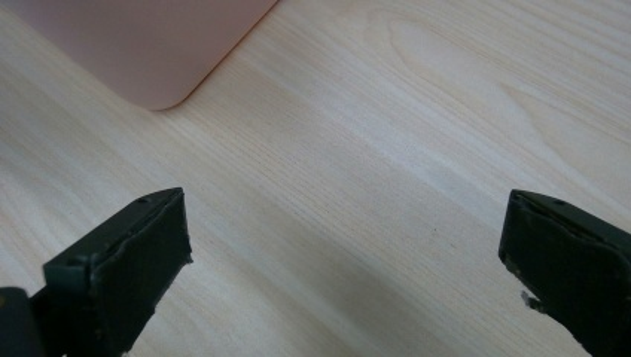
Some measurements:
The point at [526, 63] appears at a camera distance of 17 cm.
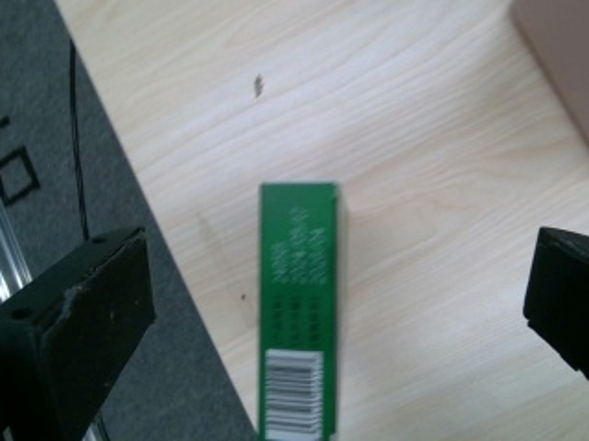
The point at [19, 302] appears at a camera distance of 6 cm.
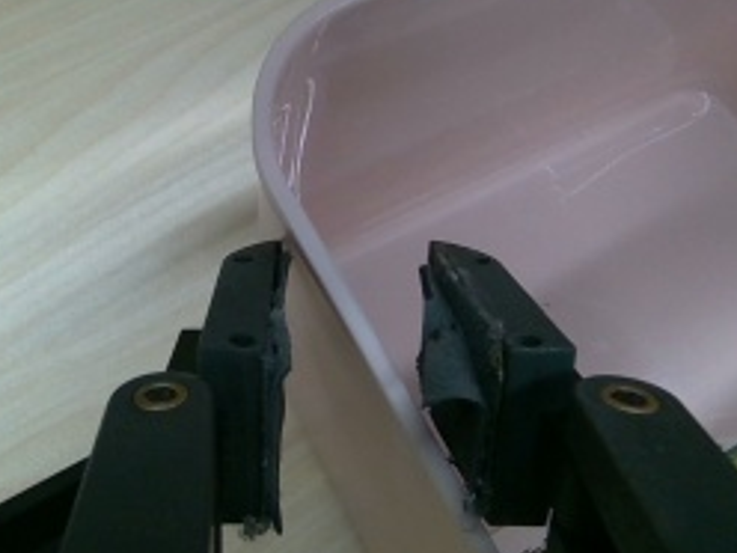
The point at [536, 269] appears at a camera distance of 23 cm.
